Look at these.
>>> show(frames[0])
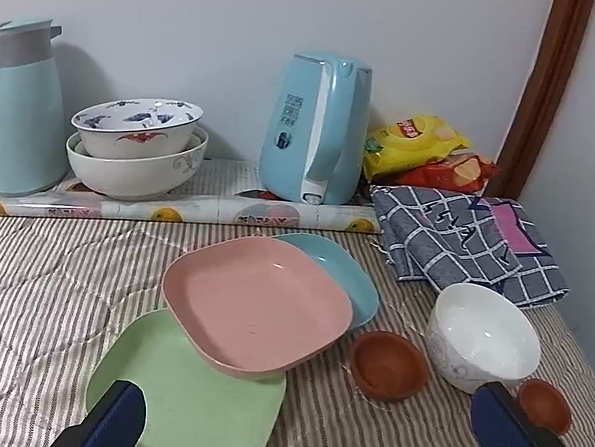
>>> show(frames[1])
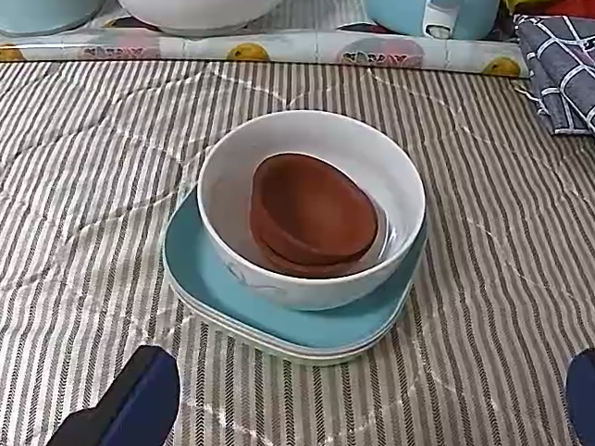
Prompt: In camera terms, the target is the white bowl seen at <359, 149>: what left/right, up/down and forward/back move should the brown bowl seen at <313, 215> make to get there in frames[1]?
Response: right: 2.5 cm, up: 3.9 cm, forward: 2.5 cm

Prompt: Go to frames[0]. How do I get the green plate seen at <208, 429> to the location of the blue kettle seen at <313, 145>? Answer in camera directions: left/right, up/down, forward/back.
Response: right: 8.4 cm, up: 27.6 cm, forward: 18.5 cm

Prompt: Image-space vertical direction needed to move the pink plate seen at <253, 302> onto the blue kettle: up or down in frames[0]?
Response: up

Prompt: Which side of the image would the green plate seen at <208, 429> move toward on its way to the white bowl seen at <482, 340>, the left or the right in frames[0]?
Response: right

